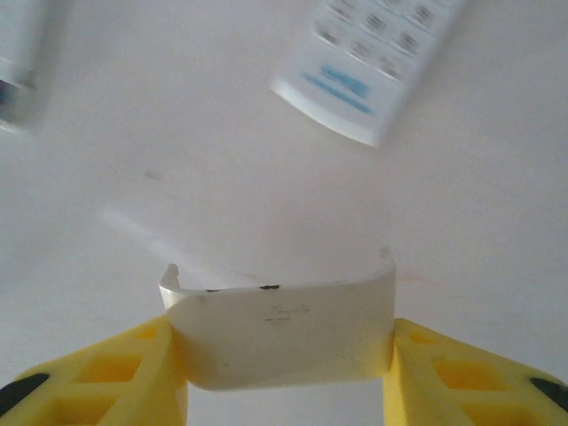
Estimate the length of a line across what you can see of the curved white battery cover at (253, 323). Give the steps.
True span ≈ 5.0 cm
Edge pixels: (173, 328), (393, 317)
Apparent span = √((393 − 173)² + (328 − 317)²) = 220 px
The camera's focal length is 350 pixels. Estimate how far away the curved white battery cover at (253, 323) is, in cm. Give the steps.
Depth = focal length × true span / apparent span = 350 × 5.0 / 220 = 8.0 cm
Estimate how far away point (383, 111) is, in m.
0.137
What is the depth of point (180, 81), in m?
0.171
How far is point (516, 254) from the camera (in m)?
0.160
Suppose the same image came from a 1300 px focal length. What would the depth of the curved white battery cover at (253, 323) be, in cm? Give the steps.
Depth = focal length × true span / apparent span = 1300 × 5.0 / 220 = 29.5 cm
